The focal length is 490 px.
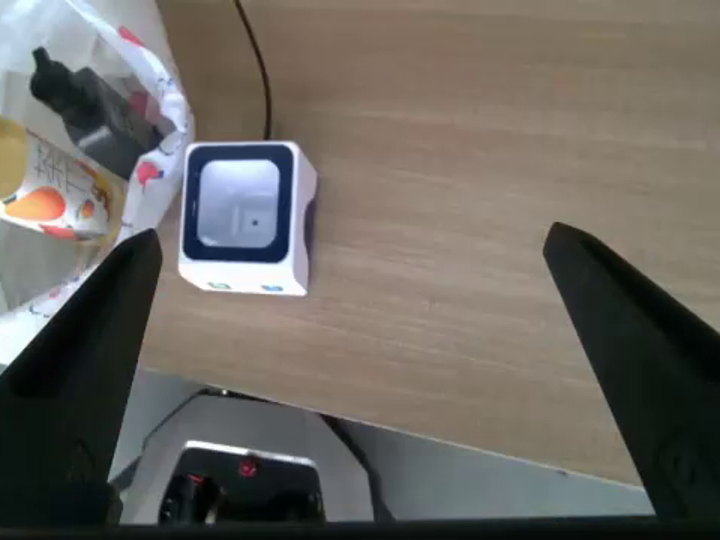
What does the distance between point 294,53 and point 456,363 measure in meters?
0.32

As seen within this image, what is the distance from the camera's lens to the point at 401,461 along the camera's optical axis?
1.00m

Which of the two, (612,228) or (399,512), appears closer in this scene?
(612,228)

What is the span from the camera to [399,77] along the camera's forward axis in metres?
0.45

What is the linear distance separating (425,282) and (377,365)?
78mm

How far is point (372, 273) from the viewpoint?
1.357 ft

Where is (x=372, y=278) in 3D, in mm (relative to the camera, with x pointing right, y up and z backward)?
(10, -7, -413)

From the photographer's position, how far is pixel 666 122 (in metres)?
0.43

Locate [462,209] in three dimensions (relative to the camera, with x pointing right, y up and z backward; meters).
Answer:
(0.085, 0.051, -0.420)

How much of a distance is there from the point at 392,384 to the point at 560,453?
13.2 centimetres

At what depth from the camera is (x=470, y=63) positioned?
44.6 cm

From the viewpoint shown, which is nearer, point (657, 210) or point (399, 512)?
point (657, 210)

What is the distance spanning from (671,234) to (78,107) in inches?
18.59

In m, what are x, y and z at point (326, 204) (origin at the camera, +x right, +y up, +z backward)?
(-0.030, 0.057, -0.429)

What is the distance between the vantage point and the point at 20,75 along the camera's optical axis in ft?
1.41

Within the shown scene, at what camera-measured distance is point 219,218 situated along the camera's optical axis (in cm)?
37.0

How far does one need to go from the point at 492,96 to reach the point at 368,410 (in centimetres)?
28.8

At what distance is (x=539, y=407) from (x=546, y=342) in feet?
0.16

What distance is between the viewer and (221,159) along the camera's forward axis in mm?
377

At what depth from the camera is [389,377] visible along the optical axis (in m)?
0.40
